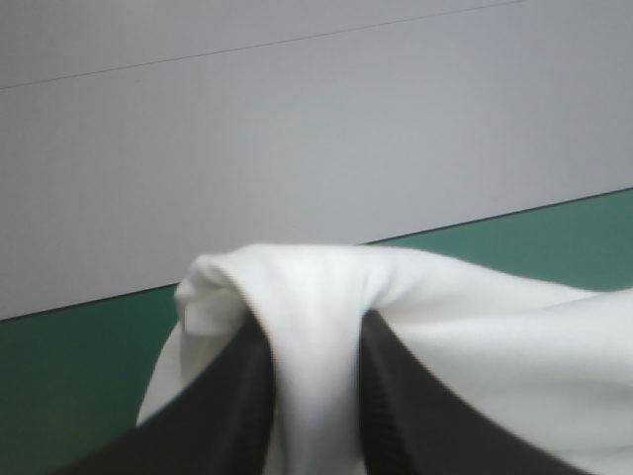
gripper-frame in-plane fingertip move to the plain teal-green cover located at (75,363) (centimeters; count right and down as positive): [-13.2, 10.3]
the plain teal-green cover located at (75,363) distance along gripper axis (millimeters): 127
